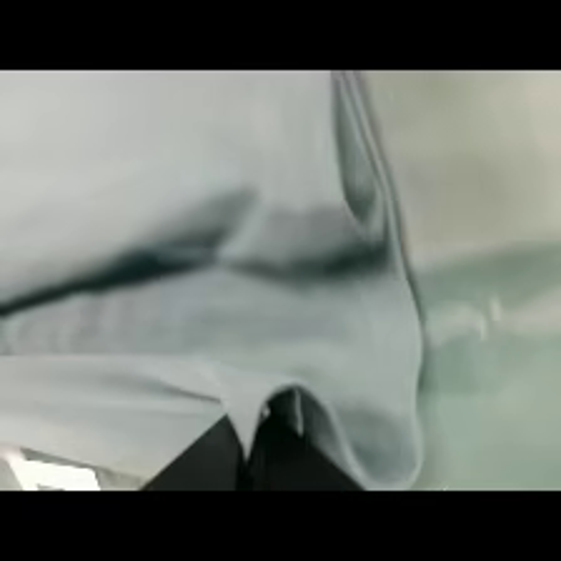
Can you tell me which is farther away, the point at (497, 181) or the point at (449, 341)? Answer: point at (449, 341)
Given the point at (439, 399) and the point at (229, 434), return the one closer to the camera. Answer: point at (229, 434)
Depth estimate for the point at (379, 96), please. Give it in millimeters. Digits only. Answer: 184
